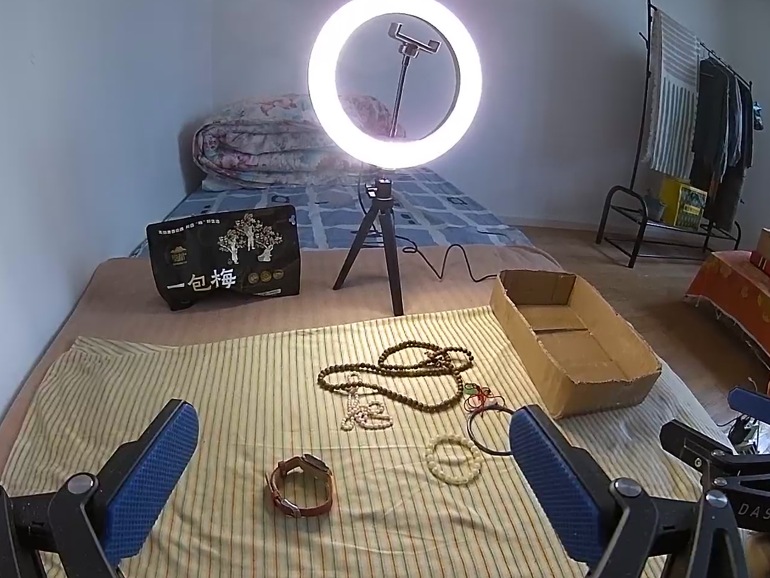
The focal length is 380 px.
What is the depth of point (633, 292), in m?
1.371
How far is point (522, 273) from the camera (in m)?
0.563
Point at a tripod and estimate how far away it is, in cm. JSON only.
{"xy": [384, 204], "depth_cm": 54.4}
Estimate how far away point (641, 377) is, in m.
0.341
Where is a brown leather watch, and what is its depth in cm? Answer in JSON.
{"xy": [300, 484], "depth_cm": 31.5}
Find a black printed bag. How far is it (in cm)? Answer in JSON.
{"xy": [228, 264], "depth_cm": 55.0}
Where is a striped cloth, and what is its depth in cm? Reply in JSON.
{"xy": [228, 401], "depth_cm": 39.8}
